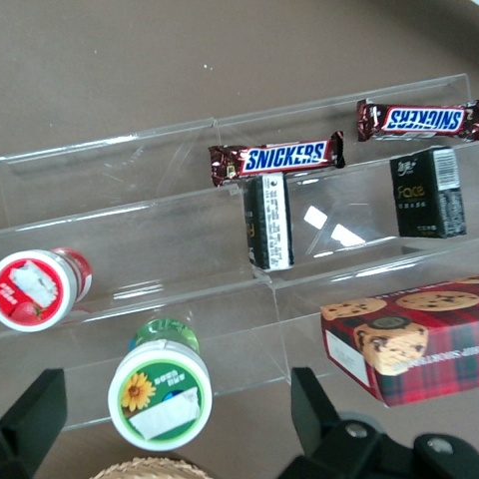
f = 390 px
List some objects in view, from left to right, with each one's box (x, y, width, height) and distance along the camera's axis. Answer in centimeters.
- green white plastic jar: [108, 318, 105, 133]; 19.9 cm
- Snickers candy bar: [209, 131, 136, 56]; 40.0 cm
- Snickers candy bar: [243, 173, 50, 98]; 29.5 cm
- small black box: [390, 147, 76, 92]; 30.9 cm

